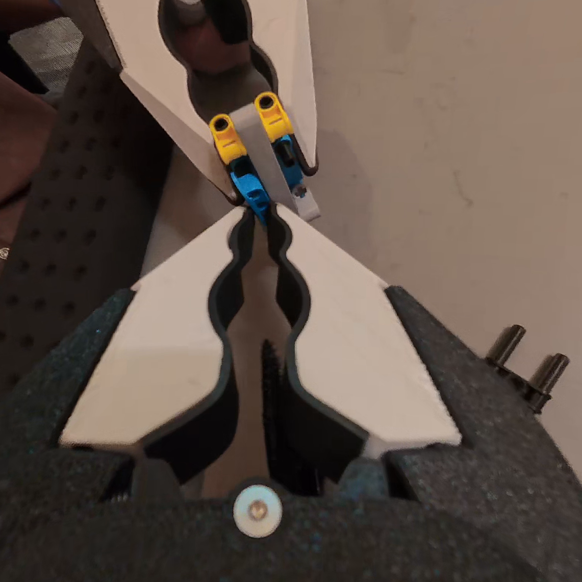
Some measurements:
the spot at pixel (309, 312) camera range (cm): 8.9
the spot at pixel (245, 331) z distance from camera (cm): 20.8
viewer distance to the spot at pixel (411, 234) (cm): 19.2
